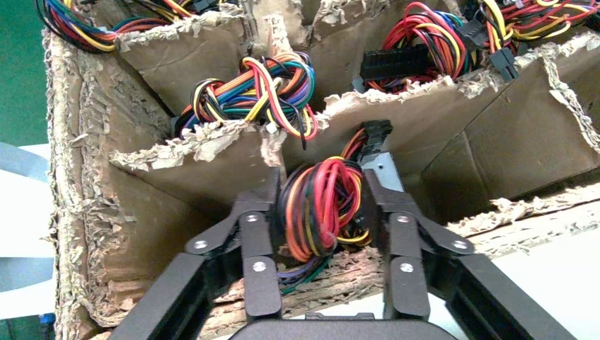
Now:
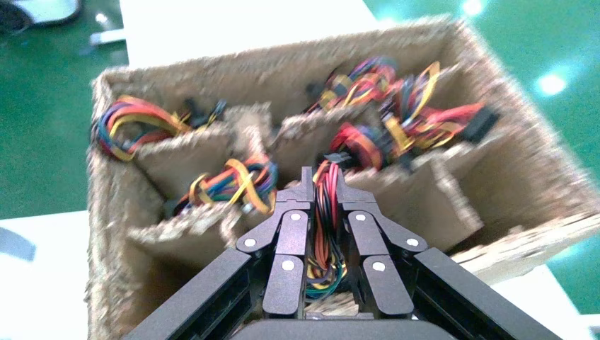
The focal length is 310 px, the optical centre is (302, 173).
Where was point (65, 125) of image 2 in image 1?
hidden
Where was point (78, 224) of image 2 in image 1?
hidden
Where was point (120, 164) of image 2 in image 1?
[95, 56]
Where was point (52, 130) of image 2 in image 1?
hidden
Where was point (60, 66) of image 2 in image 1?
out of view
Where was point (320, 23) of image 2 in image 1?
out of view
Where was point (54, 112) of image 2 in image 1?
hidden
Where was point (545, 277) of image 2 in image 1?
out of view
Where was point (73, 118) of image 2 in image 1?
hidden
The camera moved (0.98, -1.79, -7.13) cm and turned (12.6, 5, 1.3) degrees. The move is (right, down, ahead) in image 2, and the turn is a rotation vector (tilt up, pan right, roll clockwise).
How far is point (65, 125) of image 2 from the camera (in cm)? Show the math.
Match in image 1: hidden, so can't triangulate
Estimated depth ≈ 131.4 cm
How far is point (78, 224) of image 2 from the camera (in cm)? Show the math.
Match in image 1: hidden, so can't triangulate
Estimated depth ≈ 63.4 cm
